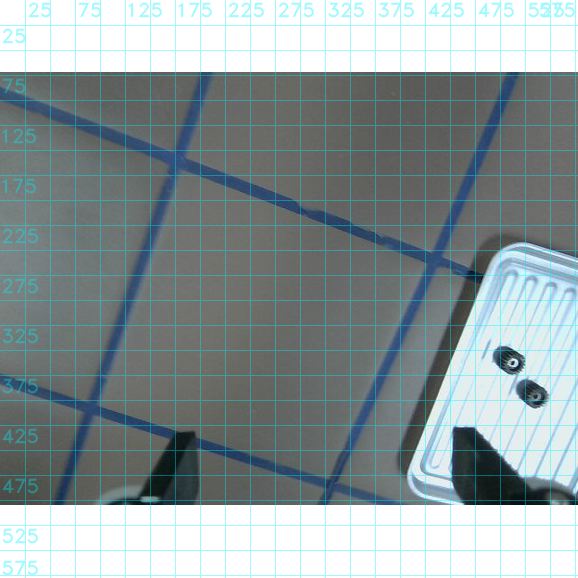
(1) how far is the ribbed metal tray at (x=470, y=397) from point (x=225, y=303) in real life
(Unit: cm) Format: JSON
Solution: {"result_cm": 24.7}
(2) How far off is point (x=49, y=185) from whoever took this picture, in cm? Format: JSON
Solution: {"result_cm": 35.1}
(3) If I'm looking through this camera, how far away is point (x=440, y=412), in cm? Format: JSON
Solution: {"result_cm": 39.8}
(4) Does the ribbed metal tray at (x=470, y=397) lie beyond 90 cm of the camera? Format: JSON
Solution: {"result": false}
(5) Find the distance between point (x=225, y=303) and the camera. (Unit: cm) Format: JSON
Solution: {"result_cm": 37.6}
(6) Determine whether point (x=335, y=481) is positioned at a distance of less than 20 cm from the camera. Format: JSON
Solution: {"result": false}
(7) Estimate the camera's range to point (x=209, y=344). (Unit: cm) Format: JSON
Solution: {"result_cm": 38.3}
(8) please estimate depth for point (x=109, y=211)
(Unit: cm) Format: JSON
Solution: {"result_cm": 35.7}
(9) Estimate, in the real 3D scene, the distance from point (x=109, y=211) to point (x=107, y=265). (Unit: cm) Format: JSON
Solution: {"result_cm": 4.7}
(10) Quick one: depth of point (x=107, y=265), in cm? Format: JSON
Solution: {"result_cm": 36.6}
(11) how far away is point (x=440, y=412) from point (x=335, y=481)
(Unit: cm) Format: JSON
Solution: {"result_cm": 12.4}
